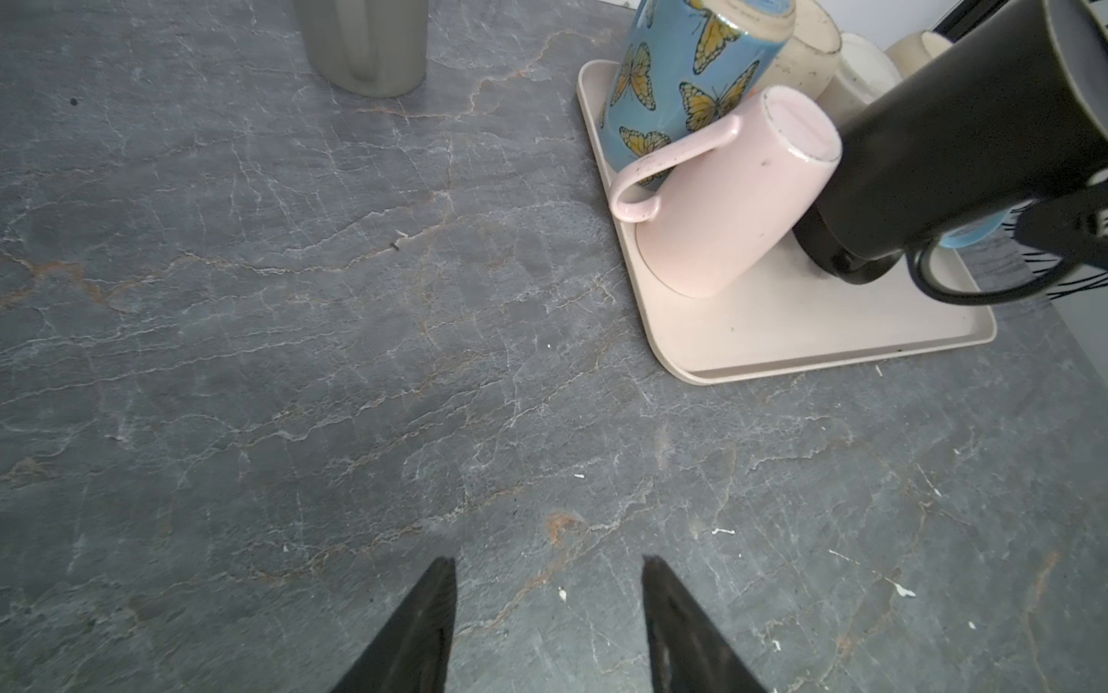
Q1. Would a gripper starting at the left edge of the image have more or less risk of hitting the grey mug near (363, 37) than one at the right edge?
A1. more

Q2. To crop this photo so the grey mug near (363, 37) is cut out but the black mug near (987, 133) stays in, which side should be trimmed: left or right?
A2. left

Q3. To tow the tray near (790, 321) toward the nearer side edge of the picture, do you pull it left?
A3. no

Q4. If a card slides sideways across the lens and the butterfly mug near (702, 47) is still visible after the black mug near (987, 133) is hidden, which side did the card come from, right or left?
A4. right

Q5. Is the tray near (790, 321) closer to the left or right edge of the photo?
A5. right

